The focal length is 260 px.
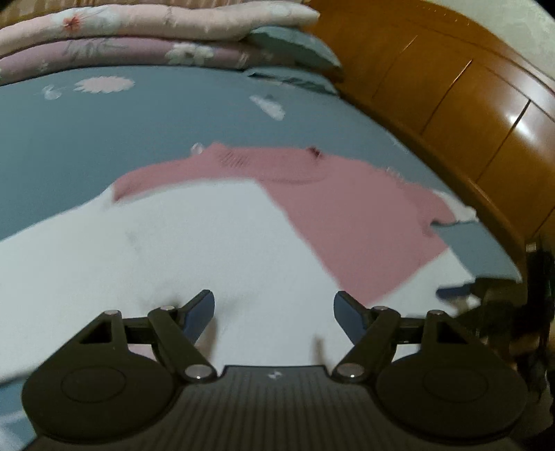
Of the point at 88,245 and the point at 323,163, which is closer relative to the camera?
the point at 88,245

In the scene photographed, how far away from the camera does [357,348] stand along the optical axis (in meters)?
0.071

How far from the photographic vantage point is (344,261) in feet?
0.893

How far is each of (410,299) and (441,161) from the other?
652 millimetres

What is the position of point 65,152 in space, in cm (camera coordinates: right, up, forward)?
(-27.3, 10.5, 24.1)

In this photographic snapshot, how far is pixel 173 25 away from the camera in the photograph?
22.01 inches

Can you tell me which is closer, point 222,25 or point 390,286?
point 390,286

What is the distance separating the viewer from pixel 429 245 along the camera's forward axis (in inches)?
14.40

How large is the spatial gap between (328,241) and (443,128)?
0.735m

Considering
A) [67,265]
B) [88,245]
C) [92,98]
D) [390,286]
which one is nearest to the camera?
[67,265]

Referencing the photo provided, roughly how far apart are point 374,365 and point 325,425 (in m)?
0.027

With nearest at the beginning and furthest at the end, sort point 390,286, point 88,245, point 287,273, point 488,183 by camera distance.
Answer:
point 88,245, point 287,273, point 390,286, point 488,183

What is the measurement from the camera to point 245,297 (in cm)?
20.3

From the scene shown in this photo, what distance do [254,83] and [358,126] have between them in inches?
14.13

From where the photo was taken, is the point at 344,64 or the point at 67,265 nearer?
the point at 67,265

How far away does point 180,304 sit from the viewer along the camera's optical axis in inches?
7.01

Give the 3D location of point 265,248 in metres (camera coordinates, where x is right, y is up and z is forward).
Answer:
(-0.009, -0.015, 0.248)

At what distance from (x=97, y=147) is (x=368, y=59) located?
1.059 metres

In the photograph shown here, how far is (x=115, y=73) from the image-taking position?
0.484 m

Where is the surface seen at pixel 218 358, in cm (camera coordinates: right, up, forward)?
(-3.9, -8.7, 16.0)

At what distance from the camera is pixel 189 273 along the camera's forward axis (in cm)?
20.0

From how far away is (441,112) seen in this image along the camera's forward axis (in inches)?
26.52

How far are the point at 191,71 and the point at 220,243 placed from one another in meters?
0.671
